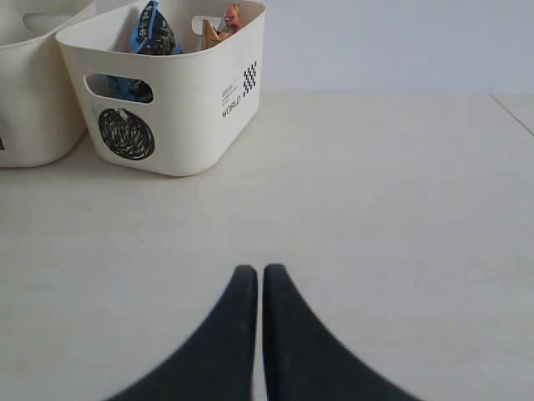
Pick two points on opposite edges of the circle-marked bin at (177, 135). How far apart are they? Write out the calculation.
True size ≈ 22.9 cm
Opposite edges: (75, 88), (259, 88)
Size in pixels = 259 - 75 = 184 px
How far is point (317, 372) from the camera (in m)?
0.067
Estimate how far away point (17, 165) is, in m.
0.475
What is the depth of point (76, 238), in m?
0.387
